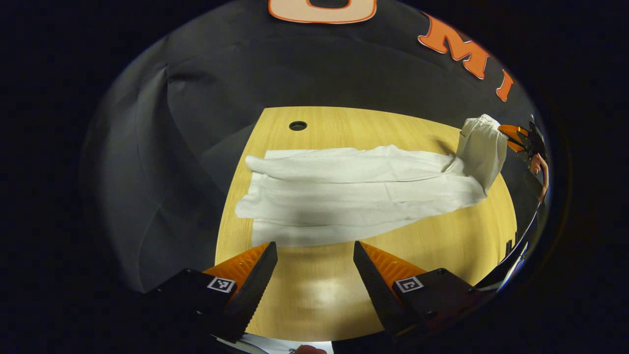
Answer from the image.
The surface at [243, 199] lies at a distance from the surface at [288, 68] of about 466 mm.
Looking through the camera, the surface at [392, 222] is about 287 mm away.
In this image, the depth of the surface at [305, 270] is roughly 237 mm.
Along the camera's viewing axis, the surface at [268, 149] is 422 mm out.
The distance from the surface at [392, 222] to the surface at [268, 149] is 377 mm.
